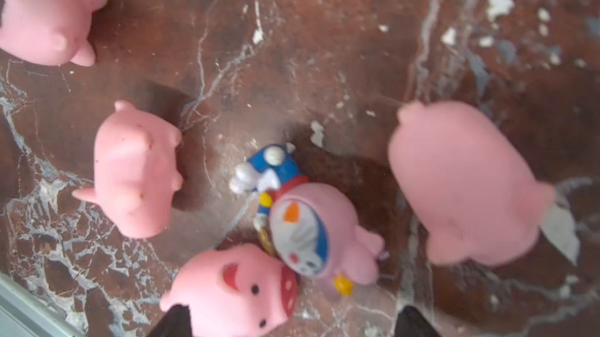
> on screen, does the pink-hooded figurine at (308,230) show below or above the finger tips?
above
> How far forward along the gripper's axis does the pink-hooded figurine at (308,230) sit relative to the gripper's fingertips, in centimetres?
1.7cm
